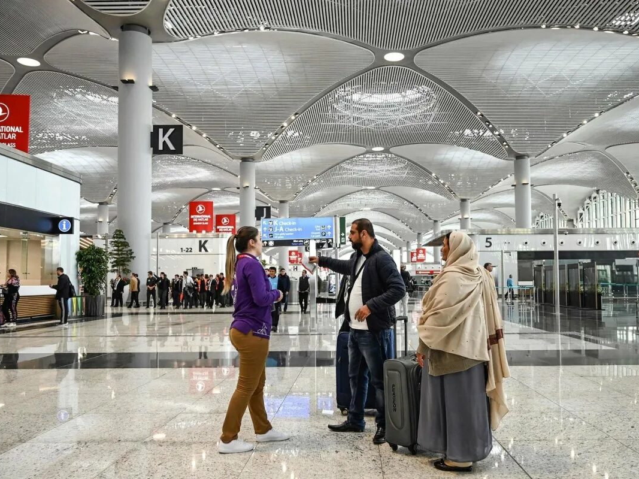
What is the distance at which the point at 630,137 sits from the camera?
1273 inches

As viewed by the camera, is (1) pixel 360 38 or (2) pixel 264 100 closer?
(1) pixel 360 38

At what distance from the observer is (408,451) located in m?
3.92

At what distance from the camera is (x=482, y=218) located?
7084cm

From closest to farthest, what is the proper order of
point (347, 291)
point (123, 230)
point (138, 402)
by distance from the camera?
1. point (347, 291)
2. point (138, 402)
3. point (123, 230)

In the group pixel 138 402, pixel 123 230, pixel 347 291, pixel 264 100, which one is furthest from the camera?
pixel 264 100

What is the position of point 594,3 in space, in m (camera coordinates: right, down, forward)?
(8.88, -7.59, 18.85)

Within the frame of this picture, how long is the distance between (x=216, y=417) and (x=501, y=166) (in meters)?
38.5

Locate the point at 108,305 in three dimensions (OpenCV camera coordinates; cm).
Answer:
(-1024, 318, 2823)

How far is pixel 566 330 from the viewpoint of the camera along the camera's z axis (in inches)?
501

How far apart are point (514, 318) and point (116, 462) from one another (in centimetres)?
1502

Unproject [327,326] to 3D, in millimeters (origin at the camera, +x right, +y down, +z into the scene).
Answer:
(205, 2133, 14276)

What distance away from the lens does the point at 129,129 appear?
18360mm

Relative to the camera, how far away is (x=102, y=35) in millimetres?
19787

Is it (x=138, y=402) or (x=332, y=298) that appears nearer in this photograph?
(x=138, y=402)

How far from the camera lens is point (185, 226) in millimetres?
72248

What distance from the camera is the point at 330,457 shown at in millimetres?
3759

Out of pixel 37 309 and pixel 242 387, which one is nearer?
pixel 242 387

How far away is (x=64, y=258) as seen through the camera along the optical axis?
16.6 metres

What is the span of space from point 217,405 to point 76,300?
42.9 feet

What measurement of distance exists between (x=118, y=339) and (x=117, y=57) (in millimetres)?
15115

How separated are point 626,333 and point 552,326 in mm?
2093

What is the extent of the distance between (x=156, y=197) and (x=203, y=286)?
1176 inches
